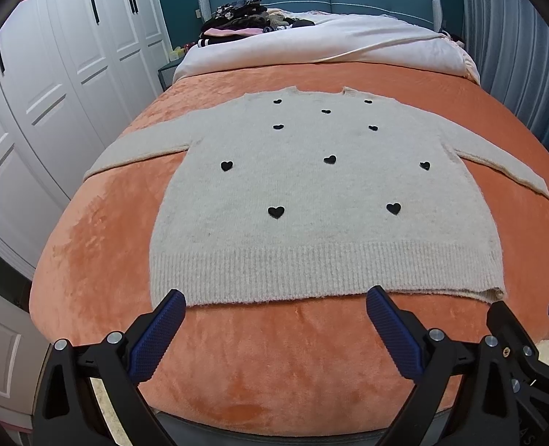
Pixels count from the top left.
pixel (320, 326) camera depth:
19.0 cm
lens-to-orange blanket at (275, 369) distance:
16.9 cm
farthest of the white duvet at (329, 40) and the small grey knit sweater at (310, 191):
the white duvet
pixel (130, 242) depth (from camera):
27.0 cm
